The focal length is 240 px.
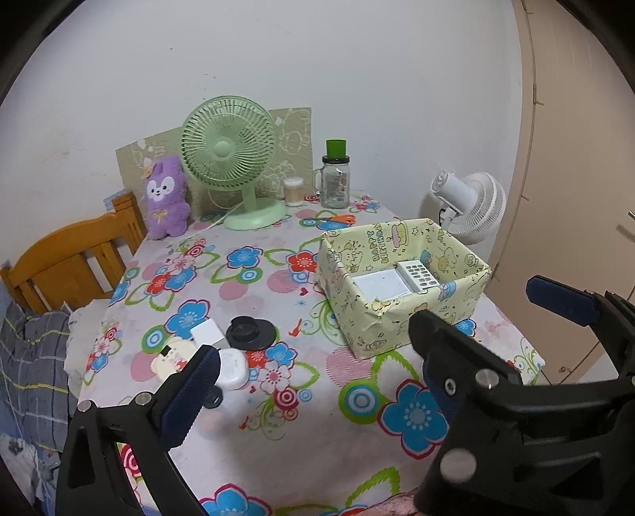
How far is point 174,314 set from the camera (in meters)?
0.351

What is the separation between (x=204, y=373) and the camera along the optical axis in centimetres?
9.0

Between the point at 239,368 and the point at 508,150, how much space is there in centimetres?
138.5

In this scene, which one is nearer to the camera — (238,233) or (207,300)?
(207,300)

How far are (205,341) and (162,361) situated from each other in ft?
0.247

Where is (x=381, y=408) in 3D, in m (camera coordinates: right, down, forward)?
(0.067, 0.142, 0.233)

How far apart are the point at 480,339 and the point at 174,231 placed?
27.93 inches

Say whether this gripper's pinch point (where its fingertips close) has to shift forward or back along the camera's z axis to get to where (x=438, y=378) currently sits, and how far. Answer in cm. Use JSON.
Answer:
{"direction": "back", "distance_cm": 6.6}

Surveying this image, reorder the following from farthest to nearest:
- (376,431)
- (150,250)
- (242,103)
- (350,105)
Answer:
(350,105) → (150,250) → (242,103) → (376,431)

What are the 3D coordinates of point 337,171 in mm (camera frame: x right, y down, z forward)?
(45, -271, 581)

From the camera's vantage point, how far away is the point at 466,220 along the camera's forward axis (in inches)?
28.08

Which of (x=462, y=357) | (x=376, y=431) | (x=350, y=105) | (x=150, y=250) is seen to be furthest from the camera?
(x=350, y=105)

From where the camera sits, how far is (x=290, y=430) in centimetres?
21.8

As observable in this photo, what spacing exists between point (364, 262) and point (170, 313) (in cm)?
33.1

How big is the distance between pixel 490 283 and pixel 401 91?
1.173m

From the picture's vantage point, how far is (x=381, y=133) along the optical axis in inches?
26.55

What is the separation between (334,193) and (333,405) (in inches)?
20.43

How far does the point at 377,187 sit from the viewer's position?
31.18 inches

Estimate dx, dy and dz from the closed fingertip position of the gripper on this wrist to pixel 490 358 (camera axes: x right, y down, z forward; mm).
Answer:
(49, -11, -75)

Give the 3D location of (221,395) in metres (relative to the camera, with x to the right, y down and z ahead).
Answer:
(-0.115, 0.137, 0.244)

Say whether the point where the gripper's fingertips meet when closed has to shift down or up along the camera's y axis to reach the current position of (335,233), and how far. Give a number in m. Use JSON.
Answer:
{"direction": "up", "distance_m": 0.095}

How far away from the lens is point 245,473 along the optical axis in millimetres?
176

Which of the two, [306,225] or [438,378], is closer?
[438,378]

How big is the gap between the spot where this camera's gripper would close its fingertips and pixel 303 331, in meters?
0.199

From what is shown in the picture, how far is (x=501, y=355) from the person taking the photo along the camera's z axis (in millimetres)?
264

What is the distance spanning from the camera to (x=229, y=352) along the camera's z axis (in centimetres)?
27.5

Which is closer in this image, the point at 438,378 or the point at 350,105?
the point at 438,378
